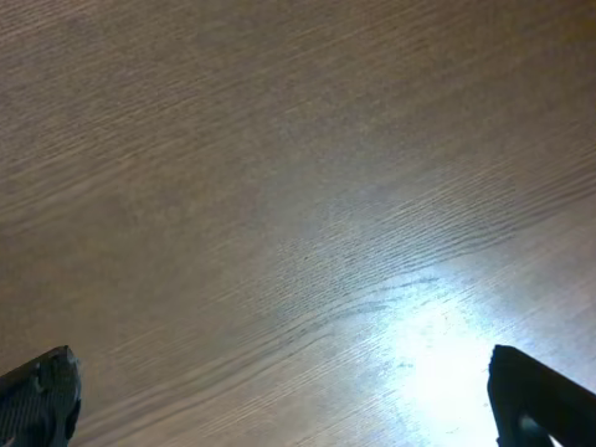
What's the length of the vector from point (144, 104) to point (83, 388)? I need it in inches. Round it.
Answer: ~8 in
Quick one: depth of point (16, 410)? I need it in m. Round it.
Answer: ~0.07 m
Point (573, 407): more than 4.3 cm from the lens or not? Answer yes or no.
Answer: Yes
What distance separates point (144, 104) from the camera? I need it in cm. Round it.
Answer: ~25 cm
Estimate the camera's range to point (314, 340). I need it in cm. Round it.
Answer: ~31 cm
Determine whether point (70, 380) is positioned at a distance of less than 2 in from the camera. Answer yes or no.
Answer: No
